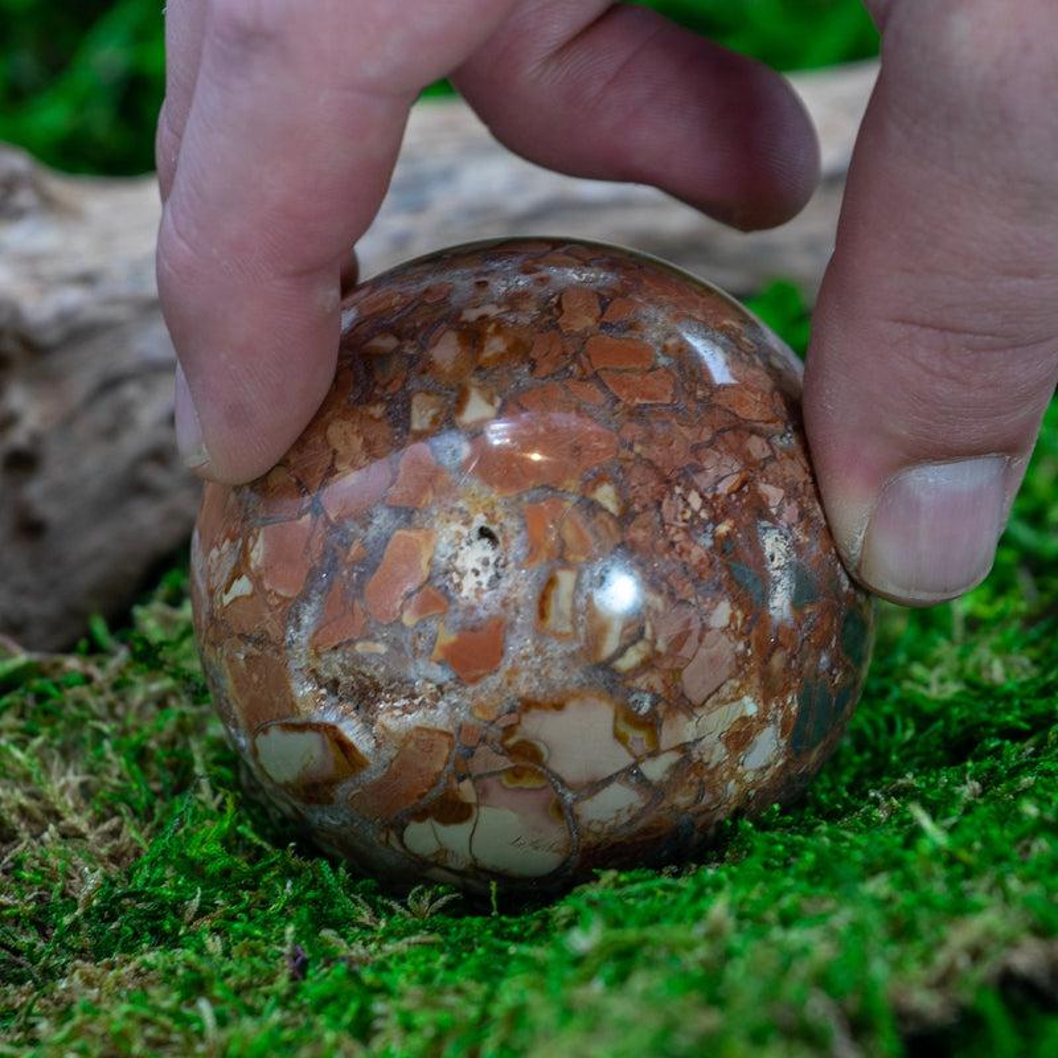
Before the grasp: does the polished stone sphere seen at (530, 578) fit within a 0.1 m grip aperture?
=> Yes.
What's the z-distance of the polished stone sphere seen at (530, 578) from the camera (m)?
=> 0.184
